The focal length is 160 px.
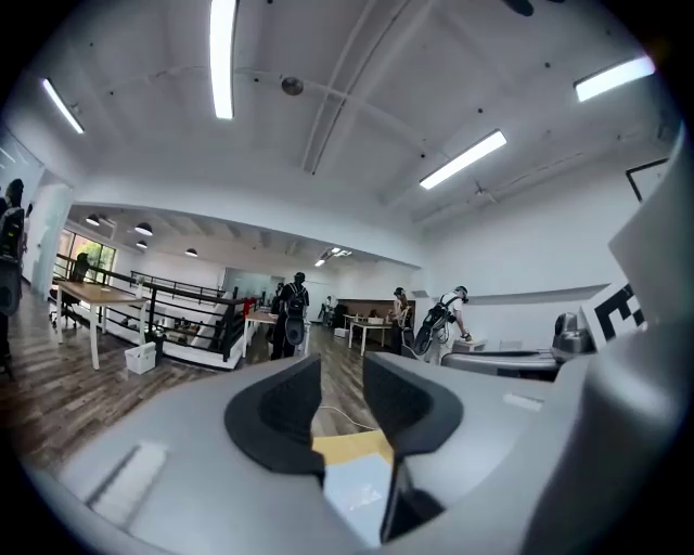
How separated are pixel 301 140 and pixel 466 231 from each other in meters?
3.64

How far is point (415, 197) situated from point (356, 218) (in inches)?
54.67

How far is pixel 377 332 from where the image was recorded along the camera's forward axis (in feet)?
18.03

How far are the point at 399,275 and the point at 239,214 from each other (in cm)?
442.8

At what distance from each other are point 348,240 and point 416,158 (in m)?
1.85

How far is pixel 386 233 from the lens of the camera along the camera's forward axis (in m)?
3.38

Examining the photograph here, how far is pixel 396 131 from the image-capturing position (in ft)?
6.10

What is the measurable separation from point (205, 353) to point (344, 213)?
11.338 feet

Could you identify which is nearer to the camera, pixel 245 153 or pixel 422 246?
pixel 245 153

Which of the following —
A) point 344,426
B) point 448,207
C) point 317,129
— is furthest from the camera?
point 448,207

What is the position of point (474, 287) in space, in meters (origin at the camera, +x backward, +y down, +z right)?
(-2.708, 0.241, 2.545)

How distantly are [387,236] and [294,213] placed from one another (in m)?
1.95

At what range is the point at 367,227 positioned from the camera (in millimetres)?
3201

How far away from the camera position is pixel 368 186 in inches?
125.23

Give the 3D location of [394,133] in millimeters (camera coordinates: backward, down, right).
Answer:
(-1905, -2087, 732)

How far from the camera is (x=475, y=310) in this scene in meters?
2.66

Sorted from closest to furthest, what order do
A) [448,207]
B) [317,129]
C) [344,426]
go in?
[344,426]
[317,129]
[448,207]

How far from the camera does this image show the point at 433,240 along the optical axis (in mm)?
3693

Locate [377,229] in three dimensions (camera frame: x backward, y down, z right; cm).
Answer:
(-330.4, -96.9, 70.0)

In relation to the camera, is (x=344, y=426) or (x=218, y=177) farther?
(x=218, y=177)

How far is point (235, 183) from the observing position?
226.8 cm

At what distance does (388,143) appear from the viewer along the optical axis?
6.889 feet
